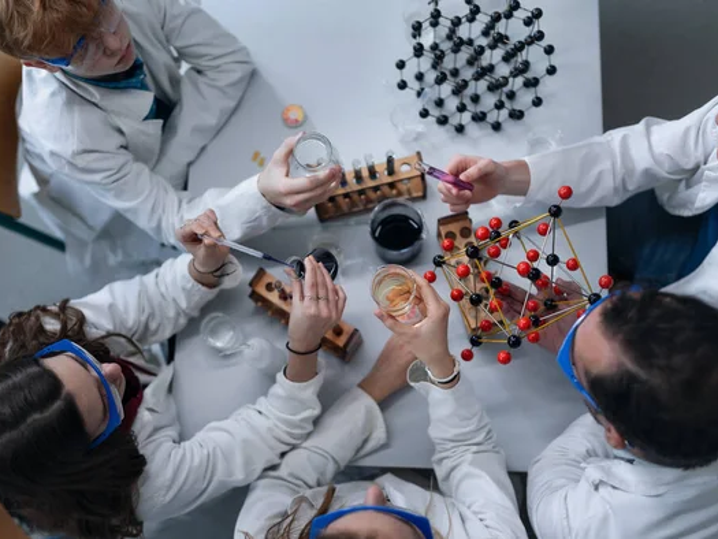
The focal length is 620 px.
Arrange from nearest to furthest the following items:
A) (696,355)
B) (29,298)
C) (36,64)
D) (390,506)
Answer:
(696,355) < (390,506) < (36,64) < (29,298)

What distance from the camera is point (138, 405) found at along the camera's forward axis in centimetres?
125

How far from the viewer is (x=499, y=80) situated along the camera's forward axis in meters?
1.34

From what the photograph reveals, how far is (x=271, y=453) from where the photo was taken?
1258 mm

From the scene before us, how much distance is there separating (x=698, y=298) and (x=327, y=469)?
0.75m

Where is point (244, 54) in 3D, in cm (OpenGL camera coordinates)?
(-27, 51, -147)

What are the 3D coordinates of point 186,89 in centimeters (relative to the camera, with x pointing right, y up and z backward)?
(-42, 44, -151)

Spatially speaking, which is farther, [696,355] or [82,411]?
[82,411]

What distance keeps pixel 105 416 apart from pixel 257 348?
12.6 inches

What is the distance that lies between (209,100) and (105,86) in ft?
0.74

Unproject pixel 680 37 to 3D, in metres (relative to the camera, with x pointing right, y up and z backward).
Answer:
(1.11, 0.80, -2.16)

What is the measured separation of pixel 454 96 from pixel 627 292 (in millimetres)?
659

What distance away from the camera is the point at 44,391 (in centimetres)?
106

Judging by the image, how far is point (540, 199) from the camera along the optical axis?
1288 mm

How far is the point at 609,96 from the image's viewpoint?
2.15m

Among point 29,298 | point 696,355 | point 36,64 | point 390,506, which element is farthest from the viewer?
point 29,298

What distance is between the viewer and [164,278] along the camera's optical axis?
4.52 ft

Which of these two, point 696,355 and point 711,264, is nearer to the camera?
point 696,355

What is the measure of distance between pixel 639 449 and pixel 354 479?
701mm

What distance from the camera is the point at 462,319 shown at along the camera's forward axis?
1.26 meters

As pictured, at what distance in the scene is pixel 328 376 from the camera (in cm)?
132

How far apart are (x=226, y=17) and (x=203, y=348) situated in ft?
2.68

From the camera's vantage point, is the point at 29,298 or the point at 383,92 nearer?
the point at 383,92
